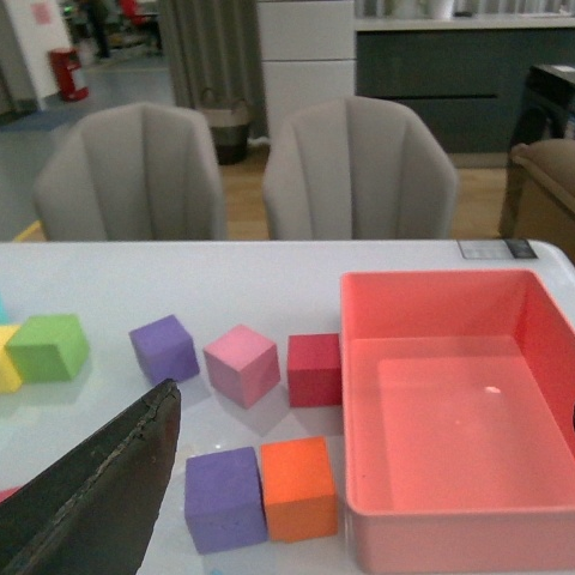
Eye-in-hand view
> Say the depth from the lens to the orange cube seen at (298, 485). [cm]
40.2 centimetres.
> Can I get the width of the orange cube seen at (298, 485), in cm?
5.9 centimetres.
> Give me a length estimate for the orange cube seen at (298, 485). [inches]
3.4 inches.
